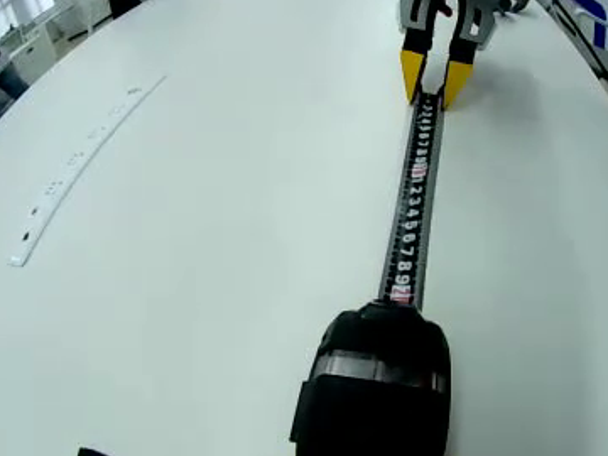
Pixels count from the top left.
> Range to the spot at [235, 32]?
20.6 inches.
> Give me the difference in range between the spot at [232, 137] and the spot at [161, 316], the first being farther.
4.0 inches.
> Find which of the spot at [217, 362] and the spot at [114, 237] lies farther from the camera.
The spot at [114, 237].
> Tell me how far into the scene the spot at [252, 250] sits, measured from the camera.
9.3 inches.
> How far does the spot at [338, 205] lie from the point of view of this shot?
9.8 inches.
